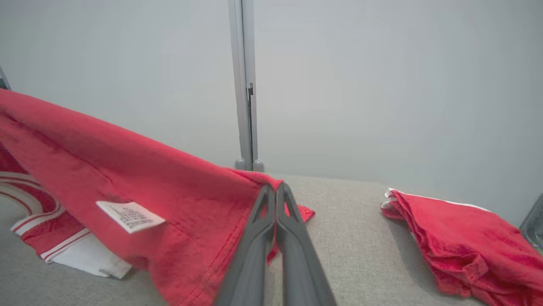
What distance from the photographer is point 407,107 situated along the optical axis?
595mm

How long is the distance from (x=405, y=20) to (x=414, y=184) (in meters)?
0.481

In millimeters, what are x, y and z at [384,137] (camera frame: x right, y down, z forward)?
(349, -102, 648)

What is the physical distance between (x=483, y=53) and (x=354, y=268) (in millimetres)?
658

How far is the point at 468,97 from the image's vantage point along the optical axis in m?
0.548

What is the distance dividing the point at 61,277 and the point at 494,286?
420mm

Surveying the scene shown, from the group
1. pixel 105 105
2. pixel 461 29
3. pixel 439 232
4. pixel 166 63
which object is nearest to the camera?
pixel 439 232

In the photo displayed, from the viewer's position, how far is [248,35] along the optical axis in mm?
596

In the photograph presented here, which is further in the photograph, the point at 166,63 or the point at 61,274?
the point at 166,63

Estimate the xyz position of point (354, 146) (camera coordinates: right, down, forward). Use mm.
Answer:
(268, -76, 680)

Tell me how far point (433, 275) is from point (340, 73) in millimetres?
540

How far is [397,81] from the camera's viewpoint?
0.571m

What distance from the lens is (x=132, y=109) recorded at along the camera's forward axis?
2.524ft

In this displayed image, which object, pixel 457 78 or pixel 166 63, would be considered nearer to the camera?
pixel 457 78

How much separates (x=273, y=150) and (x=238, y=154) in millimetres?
135

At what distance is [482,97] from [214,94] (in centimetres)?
77.1

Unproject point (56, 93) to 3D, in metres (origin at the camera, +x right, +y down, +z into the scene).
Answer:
(-0.850, -0.305, 0.794)

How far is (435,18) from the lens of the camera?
0.490m

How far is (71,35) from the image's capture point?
0.679 metres

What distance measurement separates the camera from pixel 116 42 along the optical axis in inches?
26.23

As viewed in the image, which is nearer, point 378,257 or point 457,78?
point 378,257

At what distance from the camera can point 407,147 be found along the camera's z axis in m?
0.645

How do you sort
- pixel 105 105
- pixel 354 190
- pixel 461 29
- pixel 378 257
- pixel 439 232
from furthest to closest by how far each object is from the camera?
1. pixel 105 105
2. pixel 461 29
3. pixel 354 190
4. pixel 378 257
5. pixel 439 232
